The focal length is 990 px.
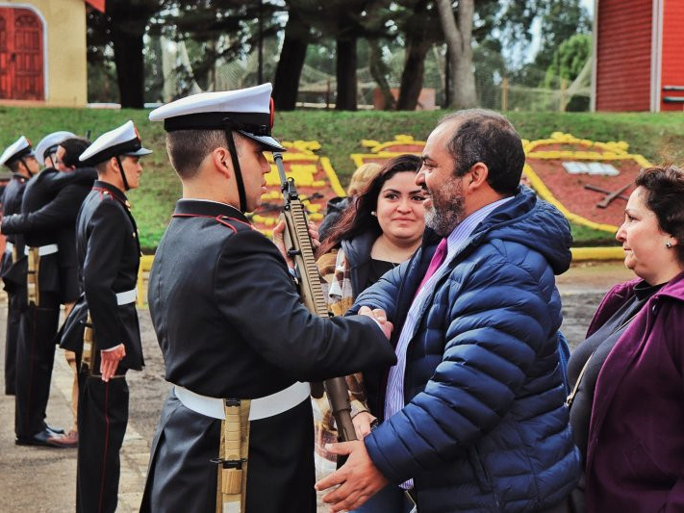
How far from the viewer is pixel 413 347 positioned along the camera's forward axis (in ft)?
9.19

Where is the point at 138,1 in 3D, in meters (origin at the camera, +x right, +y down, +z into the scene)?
(-4.59, -5.74, 22.13)

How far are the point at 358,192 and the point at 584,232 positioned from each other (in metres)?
13.5

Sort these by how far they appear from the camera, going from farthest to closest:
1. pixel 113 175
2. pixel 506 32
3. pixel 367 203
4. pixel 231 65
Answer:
pixel 506 32 > pixel 231 65 > pixel 113 175 > pixel 367 203

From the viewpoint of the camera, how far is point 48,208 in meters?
6.76

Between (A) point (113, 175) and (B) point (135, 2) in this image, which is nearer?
(A) point (113, 175)

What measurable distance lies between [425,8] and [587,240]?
9.08 metres

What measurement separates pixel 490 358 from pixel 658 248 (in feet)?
3.25

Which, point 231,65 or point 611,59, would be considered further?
point 231,65

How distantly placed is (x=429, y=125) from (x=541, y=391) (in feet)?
60.5

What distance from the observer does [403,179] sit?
4410mm

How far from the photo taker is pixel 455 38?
23.5 meters

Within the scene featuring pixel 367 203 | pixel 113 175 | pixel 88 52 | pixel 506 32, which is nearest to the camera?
pixel 367 203

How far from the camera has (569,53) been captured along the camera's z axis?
49.2 meters

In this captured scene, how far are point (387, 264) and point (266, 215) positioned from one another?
1349 centimetres

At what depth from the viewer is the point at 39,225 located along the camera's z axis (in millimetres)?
6807

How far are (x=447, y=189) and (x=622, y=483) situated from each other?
3.36ft

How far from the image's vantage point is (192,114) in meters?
2.81

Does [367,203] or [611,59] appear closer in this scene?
[367,203]

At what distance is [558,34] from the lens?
2372 inches

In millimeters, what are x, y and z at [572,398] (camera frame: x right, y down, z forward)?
(771, 476, 3303)

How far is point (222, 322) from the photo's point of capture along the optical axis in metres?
2.71

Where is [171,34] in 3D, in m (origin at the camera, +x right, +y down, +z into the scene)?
(-4.20, -5.48, 24.26)
